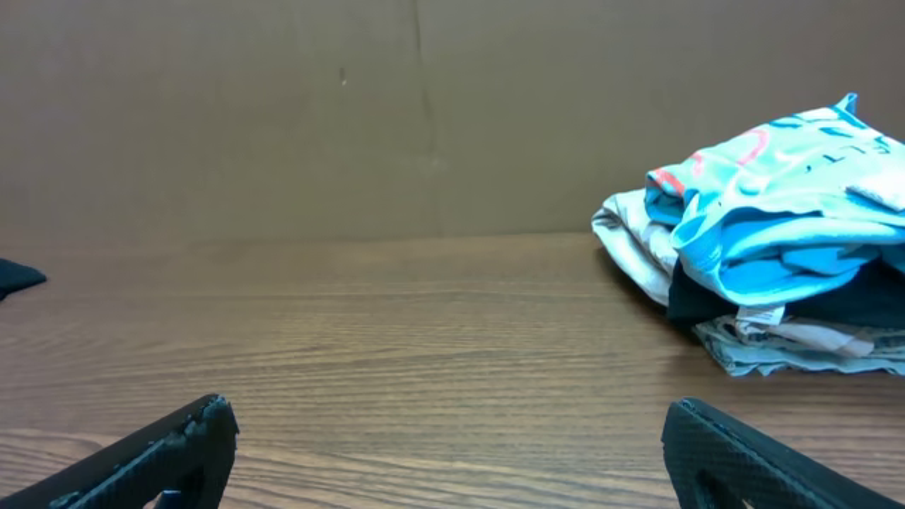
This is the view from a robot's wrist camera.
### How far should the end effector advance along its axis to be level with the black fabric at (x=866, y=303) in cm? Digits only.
17.9

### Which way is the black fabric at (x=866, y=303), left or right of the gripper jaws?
right

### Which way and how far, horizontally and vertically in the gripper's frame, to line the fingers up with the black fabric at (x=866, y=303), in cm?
26.4 to the right, 7.8 down

